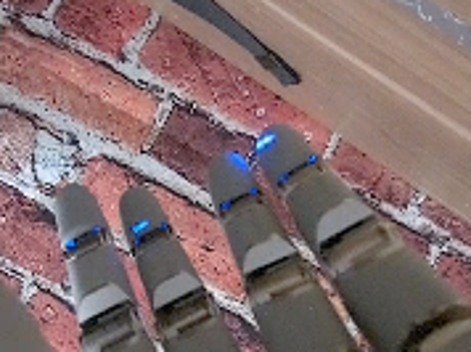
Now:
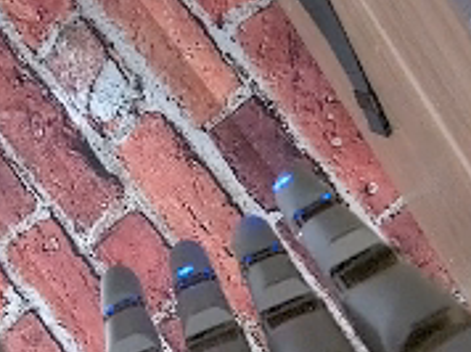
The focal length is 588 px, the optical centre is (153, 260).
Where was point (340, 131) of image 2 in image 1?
[259, 101]
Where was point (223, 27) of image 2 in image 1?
[127, 60]
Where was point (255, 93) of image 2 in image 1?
[175, 103]
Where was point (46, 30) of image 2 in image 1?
out of view
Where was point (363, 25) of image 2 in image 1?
out of view
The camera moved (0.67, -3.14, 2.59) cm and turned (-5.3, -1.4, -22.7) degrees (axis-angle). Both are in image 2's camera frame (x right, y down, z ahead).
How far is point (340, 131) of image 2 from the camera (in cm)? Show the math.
Same point in image 1: (259, 101)
Lens distortion: small, but non-square pixels can throw off triangulation
Estimated depth ≈ 50.6 cm
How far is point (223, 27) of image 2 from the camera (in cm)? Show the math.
Same point in image 1: (127, 60)
Lens distortion: small, but non-square pixels can throw off triangulation
Estimated depth ≈ 51.7 cm
